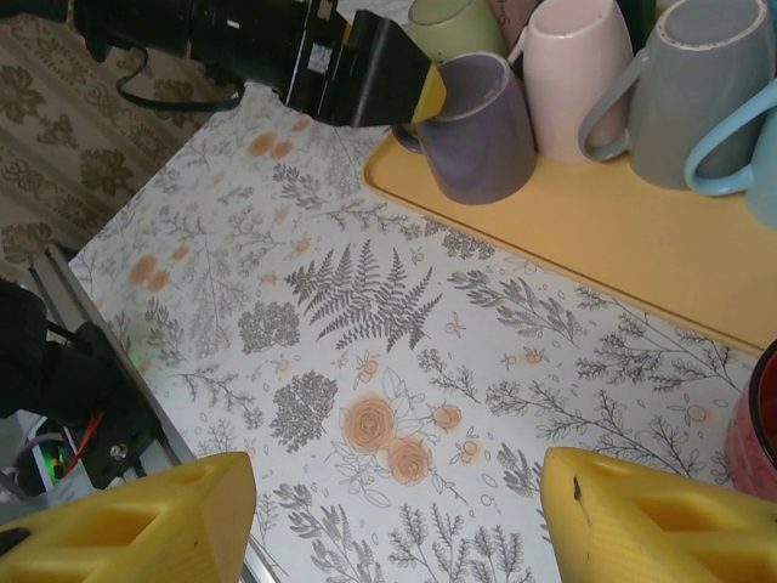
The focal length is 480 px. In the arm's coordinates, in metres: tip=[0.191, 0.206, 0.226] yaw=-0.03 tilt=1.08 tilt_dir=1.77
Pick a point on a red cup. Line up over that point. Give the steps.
Red cup: pixel (750, 436)
Going straight down, the gripper lands at: (545, 556)
Offset right in the image ≈ 0.096 m
Offset up in the image ≈ 0.032 m
Image right, in the arm's axes = (cos(yaw), sin(yaw)) = (cos(-0.03), sin(-0.03)) = (1.000, -0.030)
Image up, in the arm's axes = (-sin(yaw), cos(yaw)) = (0.030, 1.000)
Move = offset right × image right + offset up × image up = 0.096 × (1.000, -0.030) + 0.032 × (0.030, 1.000) = (0.097, 0.029) m
New position = tip + move = (0.191, 0.206) + (0.097, 0.029) = (0.288, 0.235) m
Distance to move = √(0.097² + 0.029²) = 0.101 m
Lined up before the move (within 0.02 m)? 0.101 ≥ 0.02, so no
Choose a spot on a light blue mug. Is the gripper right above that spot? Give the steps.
Light blue mug: pixel (756, 179)
Going straight down, the gripper lands at: (545, 556)
Offset right in the image ≈ 0.168 m
Offset up in the image ≈ 0.193 m
Image right, in the arm's axes = (cos(yaw), sin(yaw)) = (cos(-0.03), sin(-0.03)) = (1.000, -0.030)
Image up, in the arm's axes = (-sin(yaw), cos(yaw)) = (0.030, 1.000)
Move = offset right × image right + offset up × image up = 0.168 × (1.000, -0.030) + 0.193 × (0.030, 1.000) = (0.174, 0.188) m
New position = tip + move = (0.191, 0.206) + (0.174, 0.188) = (0.365, 0.394) m
Distance to move = √(0.174² + 0.188²) = 0.256 m
Lined up (within 0.02 m)? 0.256 ≥ 0.02, so no
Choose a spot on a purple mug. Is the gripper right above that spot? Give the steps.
Purple mug: pixel (478, 151)
Going straight down, the gripper lands at: (545, 556)
Offset right in the image ≈ 0.008 m (as if seen from straight overhead; perspective puts the point's pixel left of the landing spot)
Offset up in the image ≈ 0.254 m
Image right, in the arm's axes = (cos(yaw), sin(yaw)) = (cos(-0.03), sin(-0.03)) = (1.000, -0.030)
Image up, in the arm's axes = (-sin(yaw), cos(yaw)) = (0.030, 1.000)
Move = offset right × image right + offset up × image up = 0.008 × (1.000, -0.030) + 0.254 × (0.030, 1.000) = (0.016, 0.254) m
New position = tip + move = (0.191, 0.206) + (0.016, 0.254) = (0.207, 0.460) m
Distance to move = √(0.016² + 0.254²) = 0.255 m
Lined up (within 0.02 m)? 0.255 ≥ 0.02, so no
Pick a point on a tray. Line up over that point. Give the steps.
Tray: pixel (688, 258)
Going straight down, the gripper lands at: (545, 556)
Offset right in the image ≈ 0.122 m
Offset up in the image ≈ 0.163 m
Image right, in the arm's axes = (cos(yaw), sin(yaw)) = (cos(-0.03), sin(-0.03)) = (1.000, -0.030)
Image up, in the arm's axes = (-sin(yaw), cos(yaw)) = (0.030, 1.000)
Move = offset right × image right + offset up × image up = 0.122 × (1.000, -0.030) + 0.163 × (0.030, 1.000) = (0.127, 0.159) m
New position = tip + move = (0.191, 0.206) + (0.127, 0.159) = (0.318, 0.365) m
Distance to move = √(0.127² + 0.159²) = 0.203 m
Lined up before the move (within 0.02 m)? 0.203 ≥ 0.02, so no
